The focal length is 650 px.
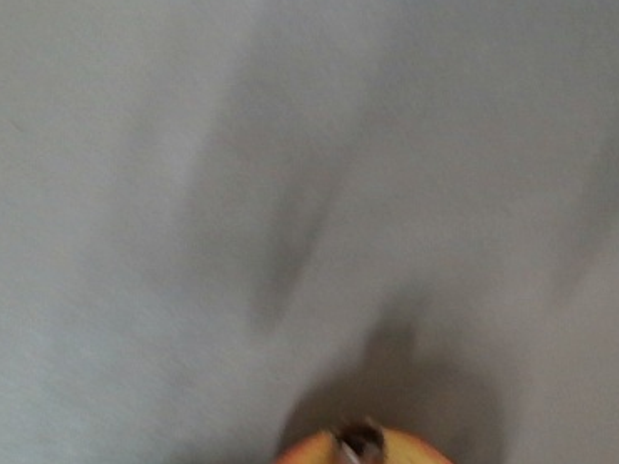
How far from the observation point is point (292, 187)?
0.652 ft

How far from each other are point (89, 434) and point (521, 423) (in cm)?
14.5

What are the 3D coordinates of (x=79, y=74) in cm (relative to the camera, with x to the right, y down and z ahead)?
(-6.4, -4.4, 19.2)

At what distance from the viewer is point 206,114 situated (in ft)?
0.637

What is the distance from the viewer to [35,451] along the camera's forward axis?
218mm

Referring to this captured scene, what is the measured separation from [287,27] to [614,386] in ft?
0.526

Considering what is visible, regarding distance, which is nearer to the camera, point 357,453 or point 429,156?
point 357,453

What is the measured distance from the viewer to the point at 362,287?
20.5cm

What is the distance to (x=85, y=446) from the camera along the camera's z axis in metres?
0.218

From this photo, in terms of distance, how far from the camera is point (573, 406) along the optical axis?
0.702 ft

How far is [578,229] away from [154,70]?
0.138 m

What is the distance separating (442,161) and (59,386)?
0.460 ft

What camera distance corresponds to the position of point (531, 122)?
19.3 cm

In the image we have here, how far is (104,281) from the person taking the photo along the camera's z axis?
0.205m

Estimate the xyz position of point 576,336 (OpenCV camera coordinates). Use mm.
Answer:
(90, 35, 208)

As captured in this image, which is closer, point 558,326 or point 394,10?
point 394,10

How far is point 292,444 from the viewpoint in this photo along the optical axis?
0.217 meters

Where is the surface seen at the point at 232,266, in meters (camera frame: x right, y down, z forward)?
(-0.023, 0.011, 0.204)

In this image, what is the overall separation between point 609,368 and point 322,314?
0.331 feet

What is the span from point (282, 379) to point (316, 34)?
0.108 m

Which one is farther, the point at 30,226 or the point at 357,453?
the point at 30,226
